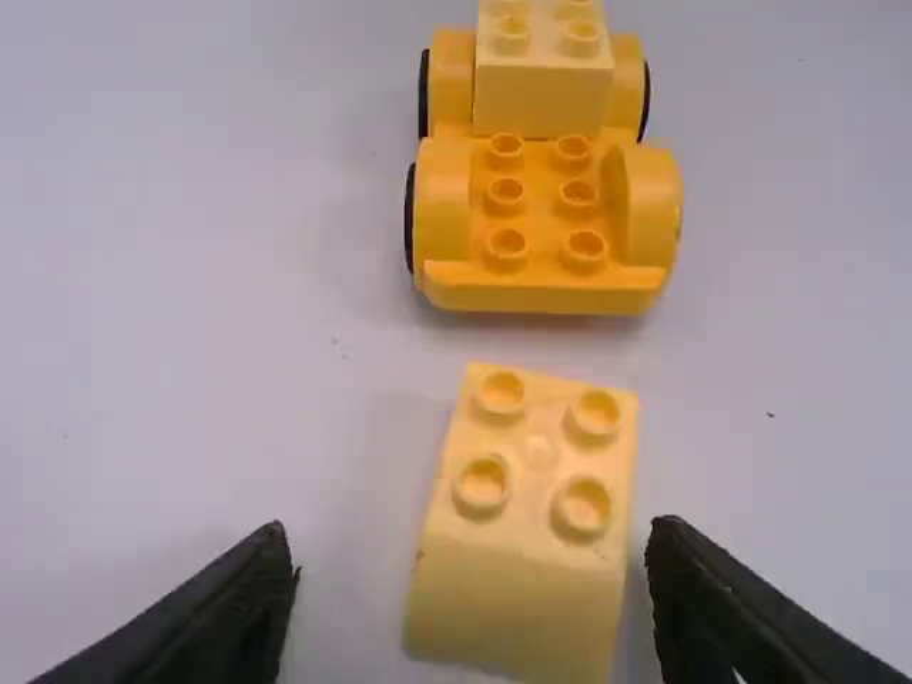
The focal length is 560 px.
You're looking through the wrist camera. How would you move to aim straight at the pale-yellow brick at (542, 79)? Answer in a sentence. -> To point right at the pale-yellow brick at (542, 79), I need to shift 16 millimetres to the right and 72 millimetres up.
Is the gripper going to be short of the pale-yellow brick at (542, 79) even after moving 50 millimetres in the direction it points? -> yep
